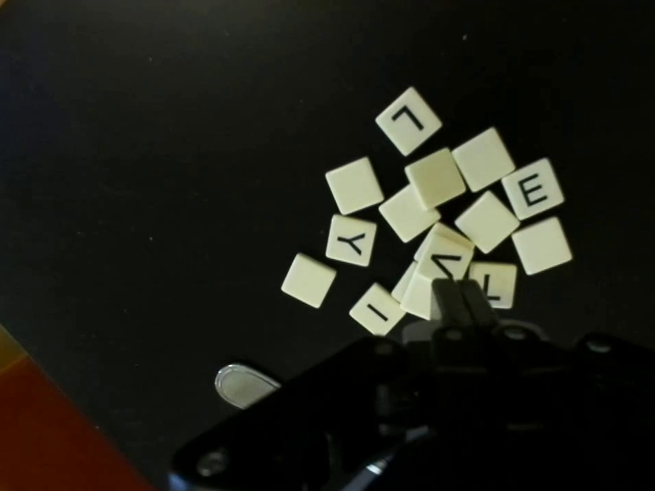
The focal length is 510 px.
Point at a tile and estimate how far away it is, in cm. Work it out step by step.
Pixel: (407, 121)
Edge pixels: (389, 138), (427, 105)
Apparent span = √((427 - 389)² + (138 - 105)²) = 50 px
Actual span ≈ 1.9 cm
Distance from the camera = focal length · actual span / apparent span = 510 · 1.9 / 50 = 19.4 cm
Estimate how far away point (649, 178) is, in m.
0.190
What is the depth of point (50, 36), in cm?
20.3
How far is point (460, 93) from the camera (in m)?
0.190
